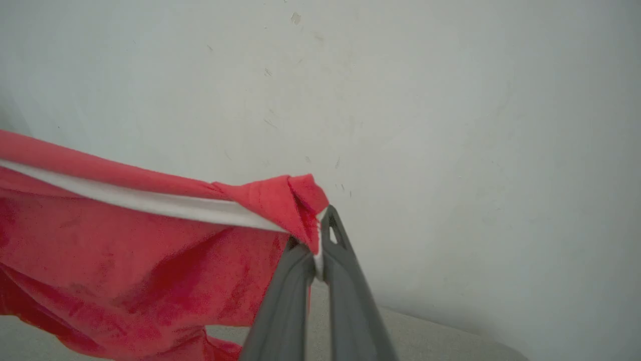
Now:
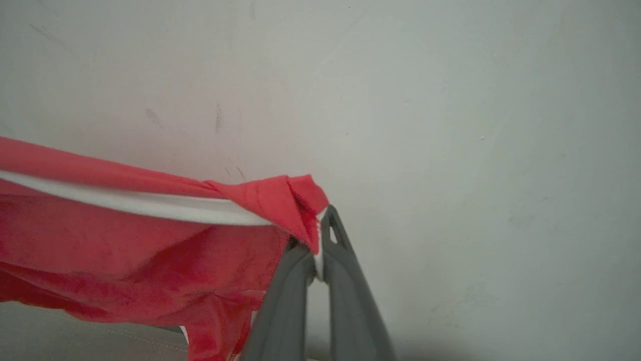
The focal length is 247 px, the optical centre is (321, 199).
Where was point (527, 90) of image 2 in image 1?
[486, 179]
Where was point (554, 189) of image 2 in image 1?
[509, 225]
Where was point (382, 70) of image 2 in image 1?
[418, 167]
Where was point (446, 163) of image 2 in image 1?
[450, 208]
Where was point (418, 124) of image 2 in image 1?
[435, 190]
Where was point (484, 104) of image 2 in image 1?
[466, 184]
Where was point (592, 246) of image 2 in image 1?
[540, 260]
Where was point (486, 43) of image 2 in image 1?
[464, 160]
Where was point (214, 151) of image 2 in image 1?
[334, 193]
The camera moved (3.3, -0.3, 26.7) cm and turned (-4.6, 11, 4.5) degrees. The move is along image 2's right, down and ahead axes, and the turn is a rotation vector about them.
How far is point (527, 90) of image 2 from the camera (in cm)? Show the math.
Match in image 1: (486, 179)
Lens distortion: small
Without the rotation = (486, 179) rotated by (4.6, -11, -4.5) degrees = (423, 152)
Shift in x = 423 - 527 = -104 px
Pixels from centre = 423 - 321 = 102 px
Depth = (focal length * move right - pixels from centre * move ahead) / shift = (247 * 3.3 - 102 * 26.7) / (-104) = (815.1 - 2723.4) / (-104) = -1908.3 / (-104) = 18.3 cm
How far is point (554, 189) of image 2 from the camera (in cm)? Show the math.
Match in image 1: (509, 225)
Lens distortion: too large to triangulate
Depth ~ 21.6 cm
